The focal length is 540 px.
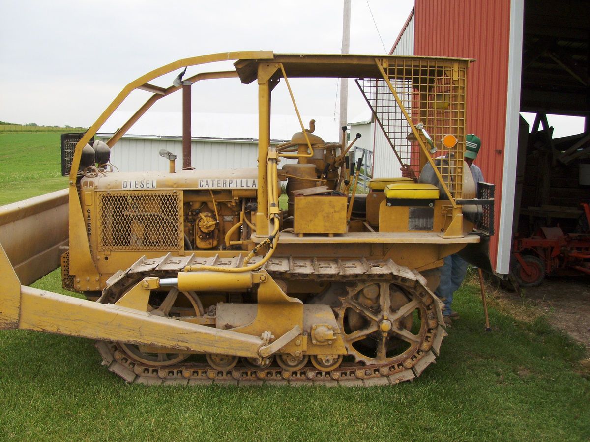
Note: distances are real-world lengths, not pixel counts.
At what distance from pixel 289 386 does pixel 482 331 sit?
2.83 m

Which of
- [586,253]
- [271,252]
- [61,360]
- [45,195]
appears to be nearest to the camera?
[271,252]

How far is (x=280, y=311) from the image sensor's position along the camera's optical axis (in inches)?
187

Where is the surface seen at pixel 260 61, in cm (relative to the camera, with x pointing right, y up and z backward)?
(-30, 140, -475)

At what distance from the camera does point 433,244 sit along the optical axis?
512 centimetres

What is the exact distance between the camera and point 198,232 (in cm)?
541

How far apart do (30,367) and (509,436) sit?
13.9 ft

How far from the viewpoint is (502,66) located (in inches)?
305

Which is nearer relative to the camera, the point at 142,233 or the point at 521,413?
the point at 521,413

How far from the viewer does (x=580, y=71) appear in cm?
1055

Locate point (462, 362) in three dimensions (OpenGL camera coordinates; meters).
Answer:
(1.72, -1.45, -5.52)

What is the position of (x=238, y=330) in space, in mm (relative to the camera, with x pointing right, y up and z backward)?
(-495, -961, -4742)

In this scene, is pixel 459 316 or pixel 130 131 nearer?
pixel 459 316

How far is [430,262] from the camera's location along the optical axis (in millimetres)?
5215

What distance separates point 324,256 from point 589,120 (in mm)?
10050

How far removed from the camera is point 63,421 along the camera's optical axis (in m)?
4.17

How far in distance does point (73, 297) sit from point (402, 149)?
761cm

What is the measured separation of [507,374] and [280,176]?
2.98 meters

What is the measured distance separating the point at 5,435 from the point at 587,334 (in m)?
6.37

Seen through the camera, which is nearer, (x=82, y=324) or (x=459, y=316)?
(x=82, y=324)

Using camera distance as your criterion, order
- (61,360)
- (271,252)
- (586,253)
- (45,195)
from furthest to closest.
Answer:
(586,253) → (45,195) → (61,360) → (271,252)

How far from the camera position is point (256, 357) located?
4.64 m

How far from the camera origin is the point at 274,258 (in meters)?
5.00
